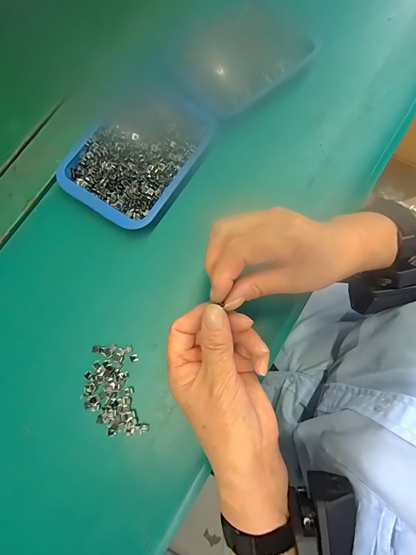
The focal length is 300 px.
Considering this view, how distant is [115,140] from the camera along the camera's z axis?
0.307m

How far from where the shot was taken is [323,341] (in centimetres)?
39.7

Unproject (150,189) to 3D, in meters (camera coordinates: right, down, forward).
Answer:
(-0.058, -0.090, 0.303)

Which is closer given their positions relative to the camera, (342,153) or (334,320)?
(342,153)

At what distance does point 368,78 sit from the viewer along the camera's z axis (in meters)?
0.362

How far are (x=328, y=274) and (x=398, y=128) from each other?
24.9cm

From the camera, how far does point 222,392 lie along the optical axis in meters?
0.198

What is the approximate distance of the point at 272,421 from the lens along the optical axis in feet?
0.725

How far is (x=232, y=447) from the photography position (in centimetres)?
19.3

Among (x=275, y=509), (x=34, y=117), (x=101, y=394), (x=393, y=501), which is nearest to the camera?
(x=393, y=501)

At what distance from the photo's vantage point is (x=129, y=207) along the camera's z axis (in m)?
0.305

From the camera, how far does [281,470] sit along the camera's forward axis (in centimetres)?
22.0

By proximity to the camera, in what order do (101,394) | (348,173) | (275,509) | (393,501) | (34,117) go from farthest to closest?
(34,117) → (348,173) → (101,394) → (275,509) → (393,501)

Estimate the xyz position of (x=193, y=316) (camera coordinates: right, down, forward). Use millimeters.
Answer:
(-11, 30, 229)

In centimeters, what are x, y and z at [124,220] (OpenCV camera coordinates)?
(-8.4, -5.7, 30.1)

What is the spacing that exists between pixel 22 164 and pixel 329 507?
1.380 ft

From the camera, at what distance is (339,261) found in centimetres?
22.0

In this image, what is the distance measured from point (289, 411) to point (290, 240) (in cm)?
25.2

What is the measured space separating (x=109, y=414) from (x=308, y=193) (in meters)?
0.304

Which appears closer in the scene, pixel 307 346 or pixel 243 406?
pixel 243 406

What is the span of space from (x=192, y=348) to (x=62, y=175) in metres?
0.227

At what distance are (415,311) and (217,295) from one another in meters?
0.180
